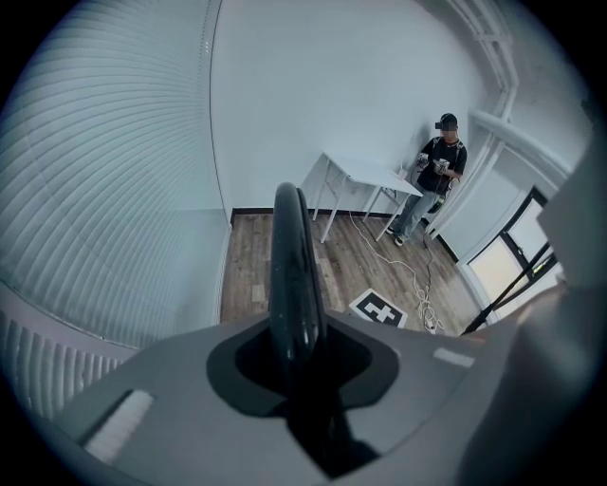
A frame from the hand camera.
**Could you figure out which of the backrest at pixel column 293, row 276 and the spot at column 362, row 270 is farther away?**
the spot at column 362, row 270

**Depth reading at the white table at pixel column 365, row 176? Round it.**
3 feet

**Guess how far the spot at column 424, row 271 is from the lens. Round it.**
4 feet

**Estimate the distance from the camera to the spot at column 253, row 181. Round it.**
4 feet

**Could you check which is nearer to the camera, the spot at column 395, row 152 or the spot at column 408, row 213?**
the spot at column 395, row 152

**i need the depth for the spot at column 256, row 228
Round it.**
4 feet

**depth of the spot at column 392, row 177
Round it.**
3 feet

